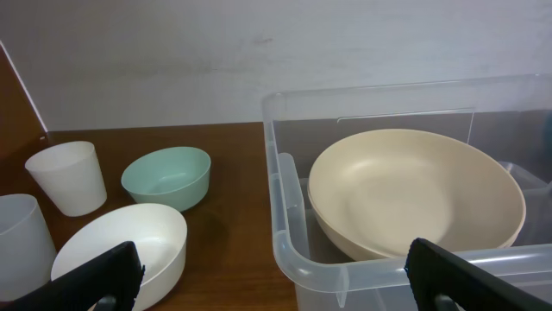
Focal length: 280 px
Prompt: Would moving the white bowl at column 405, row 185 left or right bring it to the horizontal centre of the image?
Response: left

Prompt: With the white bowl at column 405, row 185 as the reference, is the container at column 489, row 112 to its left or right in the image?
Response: right

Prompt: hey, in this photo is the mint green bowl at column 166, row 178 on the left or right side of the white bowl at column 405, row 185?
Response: left

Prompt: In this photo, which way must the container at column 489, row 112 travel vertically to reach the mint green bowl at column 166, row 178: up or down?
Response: down

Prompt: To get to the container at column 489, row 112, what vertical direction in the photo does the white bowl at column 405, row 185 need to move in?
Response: up

